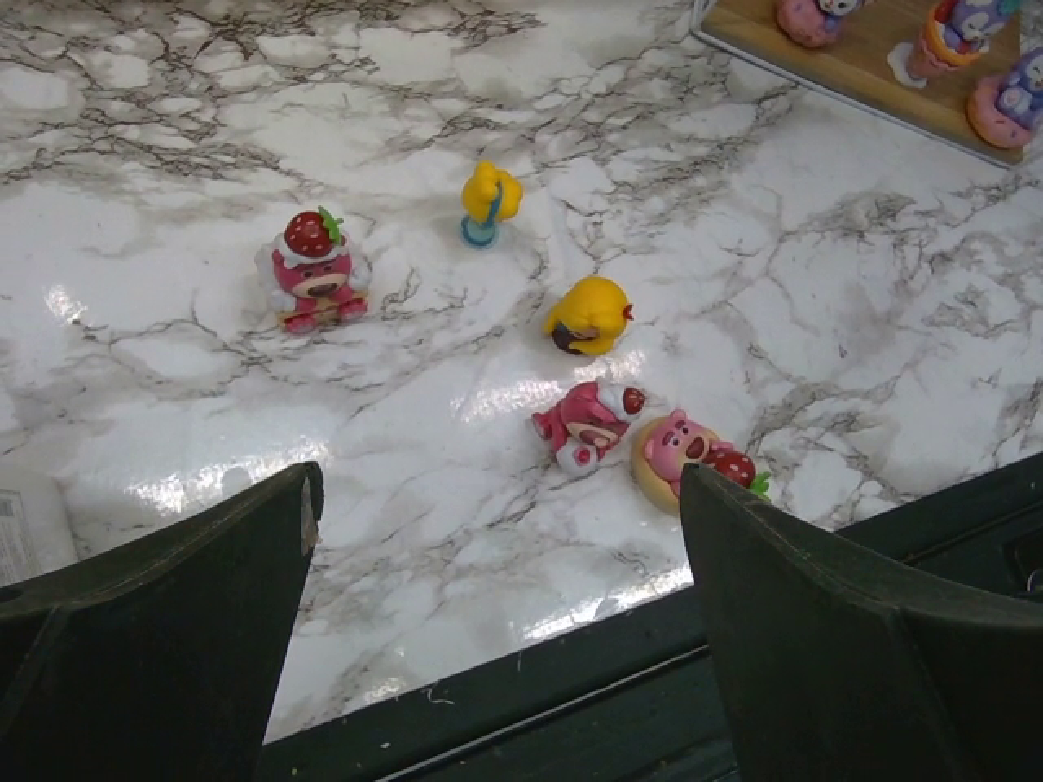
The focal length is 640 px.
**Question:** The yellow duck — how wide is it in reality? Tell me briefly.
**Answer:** Just about 3.7 cm.

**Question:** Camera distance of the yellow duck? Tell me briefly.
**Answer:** About 33.1 cm from the camera.

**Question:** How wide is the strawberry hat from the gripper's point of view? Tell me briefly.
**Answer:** Around 2.7 cm, I'd say.

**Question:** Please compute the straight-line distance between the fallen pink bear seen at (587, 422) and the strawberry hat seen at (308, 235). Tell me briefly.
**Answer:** Straight line: 15.9 cm.

